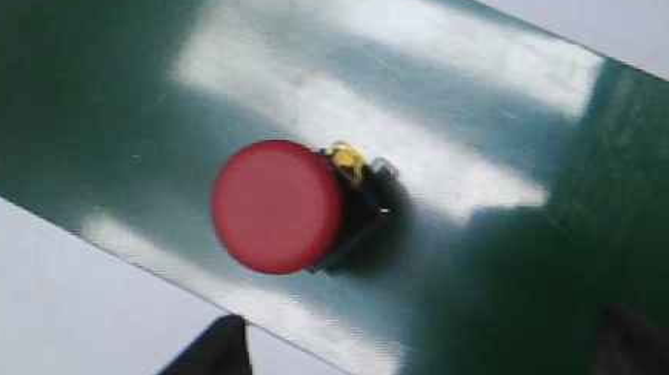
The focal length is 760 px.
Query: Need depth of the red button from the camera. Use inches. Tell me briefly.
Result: 8.4 in, roughly.
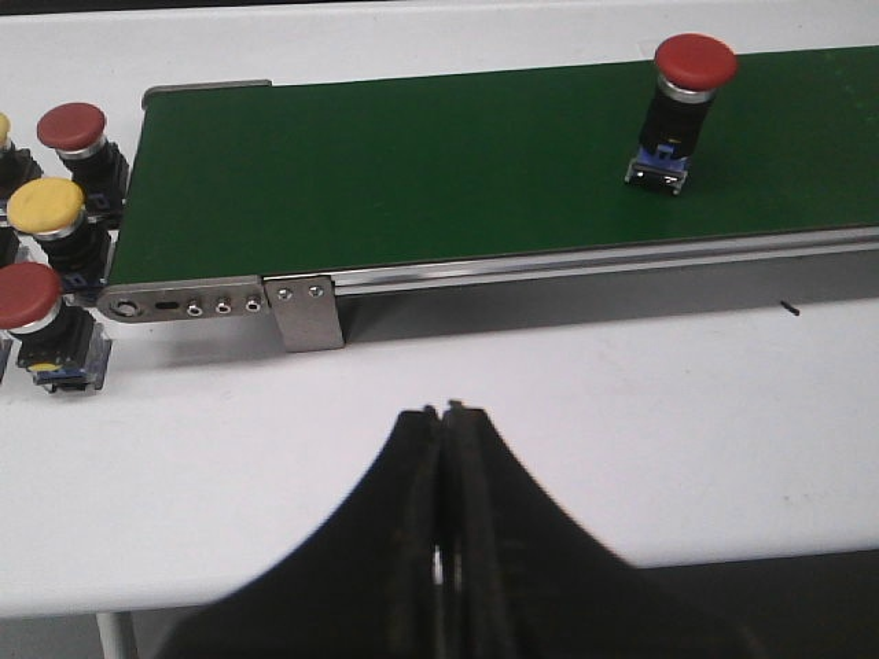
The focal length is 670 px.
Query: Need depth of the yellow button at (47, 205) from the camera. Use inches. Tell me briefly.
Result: 14.2 in, roughly.
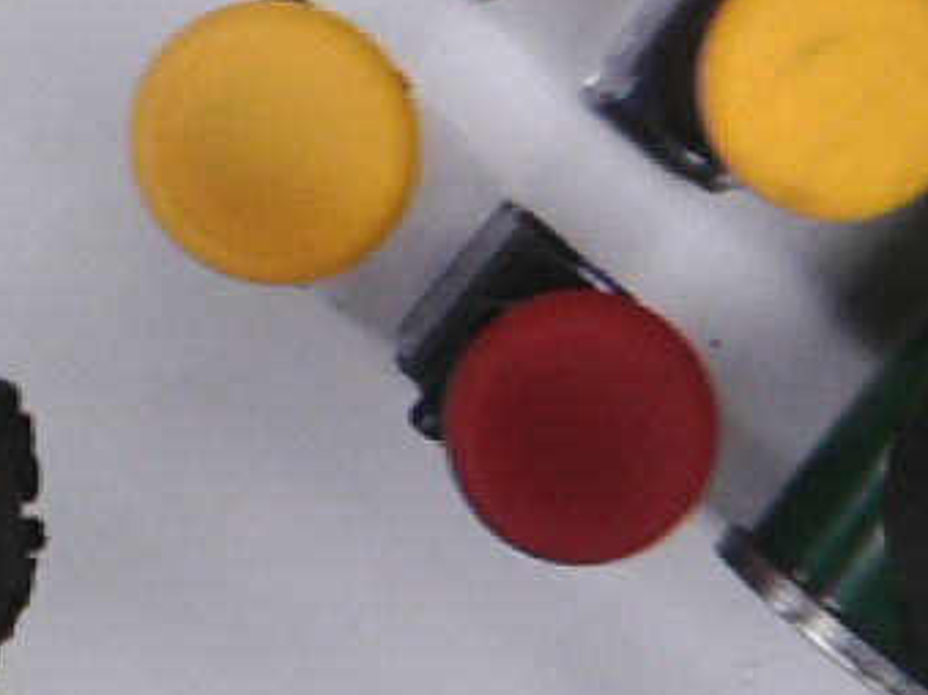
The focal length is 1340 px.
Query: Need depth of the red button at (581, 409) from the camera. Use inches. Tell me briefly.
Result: 7.3 in, roughly.
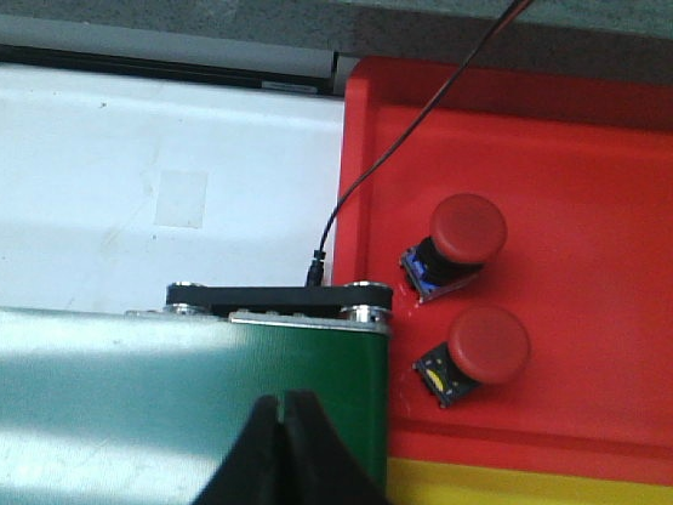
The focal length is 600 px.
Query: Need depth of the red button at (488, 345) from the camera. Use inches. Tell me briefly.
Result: 10.9 in, roughly.
